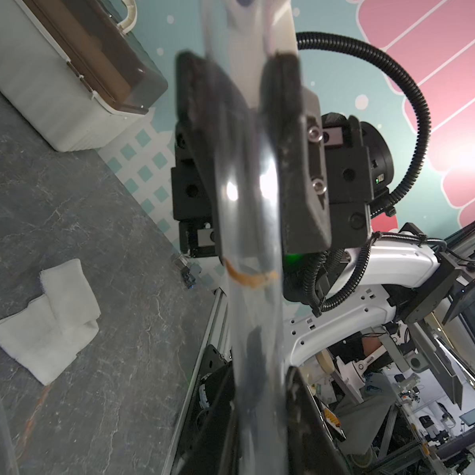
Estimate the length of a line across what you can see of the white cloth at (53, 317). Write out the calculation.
Real size ≈ 7.4 cm
Opposite edges: (35, 298), (82, 348)
Size in pixels = √((82 − 35)² + (348 − 298)²) = 69 px
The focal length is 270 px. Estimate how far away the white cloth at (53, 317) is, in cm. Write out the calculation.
Depth = focal length × real size / size in pixels = 270 × 7.4 / 69 = 29.0 cm
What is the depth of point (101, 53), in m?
0.441
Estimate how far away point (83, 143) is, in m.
0.510
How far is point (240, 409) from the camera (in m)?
0.069
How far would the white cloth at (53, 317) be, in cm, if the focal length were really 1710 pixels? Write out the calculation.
Depth = focal length × real size / size in pixels = 1710 × 7.4 / 69 = 183.4 cm
